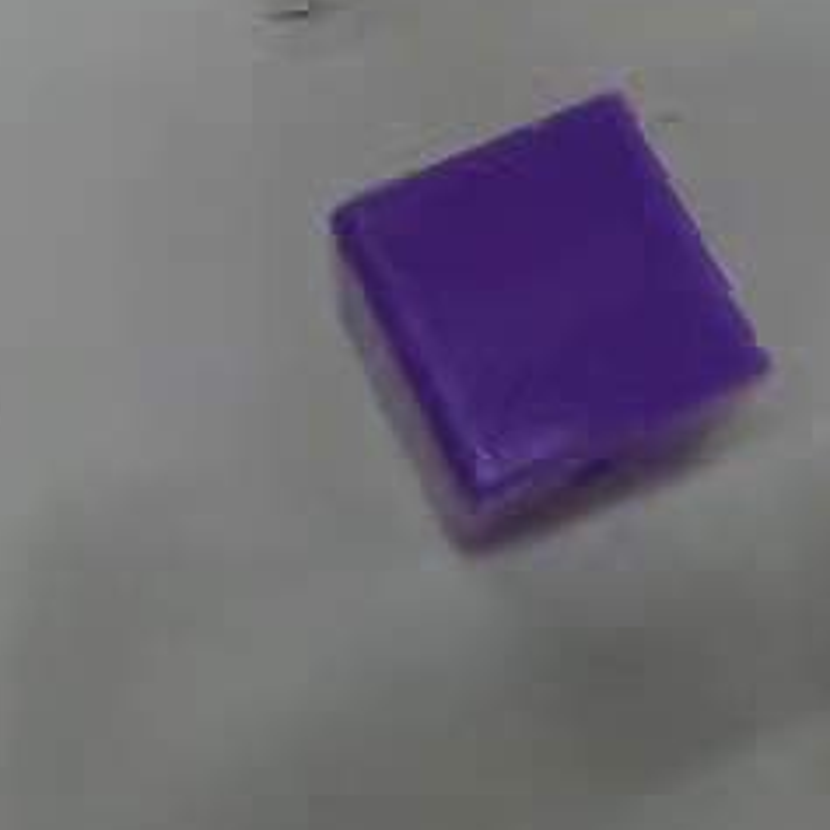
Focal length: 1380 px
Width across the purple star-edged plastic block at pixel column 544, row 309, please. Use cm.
3 cm.

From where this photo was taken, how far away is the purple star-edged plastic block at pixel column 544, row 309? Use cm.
12 cm.

